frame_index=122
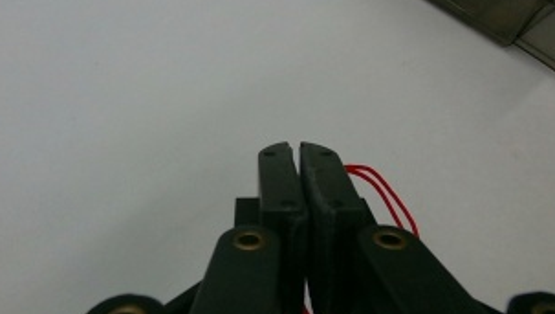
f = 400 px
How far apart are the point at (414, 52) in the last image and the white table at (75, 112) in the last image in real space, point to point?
0.200 meters or so.
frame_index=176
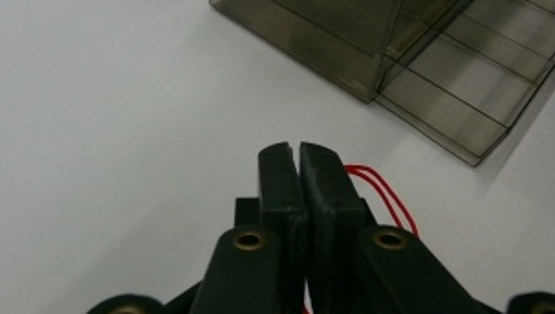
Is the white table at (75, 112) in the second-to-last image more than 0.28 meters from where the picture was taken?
no
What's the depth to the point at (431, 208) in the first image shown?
Its depth is about 0.189 meters.
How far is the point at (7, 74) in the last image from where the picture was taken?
Depth: 0.241 meters.
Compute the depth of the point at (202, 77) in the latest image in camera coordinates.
About 0.243 meters from the camera.
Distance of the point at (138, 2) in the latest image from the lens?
I'd estimate 0.282 meters.
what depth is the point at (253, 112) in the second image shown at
0.230 meters or so.
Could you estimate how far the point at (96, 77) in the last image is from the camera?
It's roughly 0.242 meters from the lens.
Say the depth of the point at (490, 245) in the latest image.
Roughly 0.190 meters from the viewpoint.
